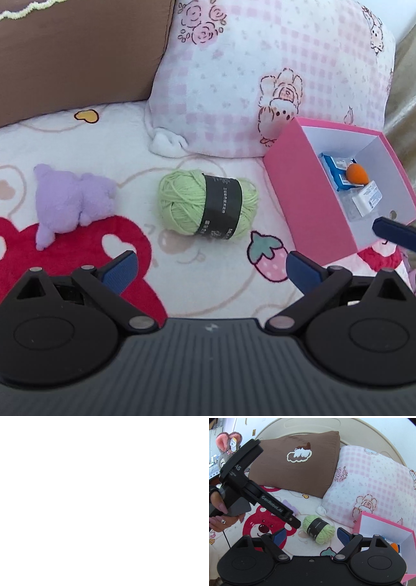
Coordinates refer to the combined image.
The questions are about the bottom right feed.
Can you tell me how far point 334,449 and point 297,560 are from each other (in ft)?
1.534

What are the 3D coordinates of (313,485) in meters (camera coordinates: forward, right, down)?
(0.489, 0.012, -0.113)

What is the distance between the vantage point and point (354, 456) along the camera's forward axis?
14.12 inches

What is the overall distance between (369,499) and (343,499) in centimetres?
11.2

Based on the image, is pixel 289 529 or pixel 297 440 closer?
pixel 289 529

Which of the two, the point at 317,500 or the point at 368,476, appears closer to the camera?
the point at 368,476

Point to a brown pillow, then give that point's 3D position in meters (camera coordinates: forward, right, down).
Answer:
(294,469), at (0.473, -0.087, -0.197)

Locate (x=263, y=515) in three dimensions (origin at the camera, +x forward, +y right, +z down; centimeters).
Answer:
(40.5, -21.9, 3.6)

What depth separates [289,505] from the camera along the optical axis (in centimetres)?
42.8

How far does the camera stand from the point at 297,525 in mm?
191

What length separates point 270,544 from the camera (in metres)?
0.069

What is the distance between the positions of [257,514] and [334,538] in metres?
0.357

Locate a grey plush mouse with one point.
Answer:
[227, 445]

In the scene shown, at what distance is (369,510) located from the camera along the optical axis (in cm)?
34.5

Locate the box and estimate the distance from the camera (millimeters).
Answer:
(390, 531), 286 millimeters

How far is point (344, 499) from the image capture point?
14.92 inches

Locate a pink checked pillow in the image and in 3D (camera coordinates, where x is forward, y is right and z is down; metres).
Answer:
(371,485), at (0.344, 0.253, -0.094)

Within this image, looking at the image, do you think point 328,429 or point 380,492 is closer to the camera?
point 380,492

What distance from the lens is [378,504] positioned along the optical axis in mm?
336

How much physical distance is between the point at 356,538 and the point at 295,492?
0.501 metres

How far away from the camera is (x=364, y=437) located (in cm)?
34.9
